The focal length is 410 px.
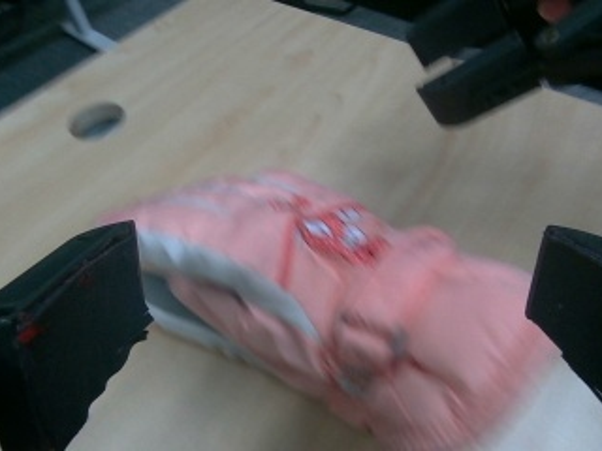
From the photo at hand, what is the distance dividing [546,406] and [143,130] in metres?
0.35

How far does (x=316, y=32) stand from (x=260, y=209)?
0.32 meters

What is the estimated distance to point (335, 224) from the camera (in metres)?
0.19

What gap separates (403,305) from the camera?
0.15 m

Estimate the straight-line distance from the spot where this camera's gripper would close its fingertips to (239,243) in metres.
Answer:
0.06

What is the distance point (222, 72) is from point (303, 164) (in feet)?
0.49

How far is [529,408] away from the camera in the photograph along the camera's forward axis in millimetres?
212

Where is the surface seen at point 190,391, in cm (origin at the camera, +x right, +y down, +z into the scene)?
(-6.1, 9.2, 22.4)

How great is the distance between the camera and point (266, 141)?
1.103 feet

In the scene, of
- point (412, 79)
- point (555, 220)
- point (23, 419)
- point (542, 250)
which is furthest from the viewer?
point (412, 79)

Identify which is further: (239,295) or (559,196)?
(559,196)

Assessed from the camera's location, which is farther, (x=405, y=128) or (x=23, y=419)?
(x=405, y=128)

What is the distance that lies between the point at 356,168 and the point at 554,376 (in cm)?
18.4

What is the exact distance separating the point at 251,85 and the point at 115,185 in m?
0.15

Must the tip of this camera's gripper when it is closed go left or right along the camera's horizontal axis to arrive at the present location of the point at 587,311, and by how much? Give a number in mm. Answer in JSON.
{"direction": "right", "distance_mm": 44}

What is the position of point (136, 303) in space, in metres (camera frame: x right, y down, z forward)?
(-0.034, 0.016, 0.084)

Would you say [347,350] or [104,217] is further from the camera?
[104,217]

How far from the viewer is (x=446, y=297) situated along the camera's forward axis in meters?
0.15

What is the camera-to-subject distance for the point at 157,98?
377 mm

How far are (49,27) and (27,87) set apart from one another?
0.40 meters

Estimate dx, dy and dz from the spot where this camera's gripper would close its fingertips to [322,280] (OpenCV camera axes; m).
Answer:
(0.000, 0.015, 0.052)

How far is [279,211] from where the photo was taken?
183mm

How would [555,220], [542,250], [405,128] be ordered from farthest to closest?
[405,128], [555,220], [542,250]

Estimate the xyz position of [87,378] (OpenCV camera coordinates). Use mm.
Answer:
(-36, 26, 69)

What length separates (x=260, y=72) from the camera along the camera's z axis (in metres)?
0.39

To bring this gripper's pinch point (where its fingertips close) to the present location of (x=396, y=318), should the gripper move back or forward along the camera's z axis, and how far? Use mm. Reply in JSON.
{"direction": "forward", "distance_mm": 35}

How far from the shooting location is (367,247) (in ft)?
0.59
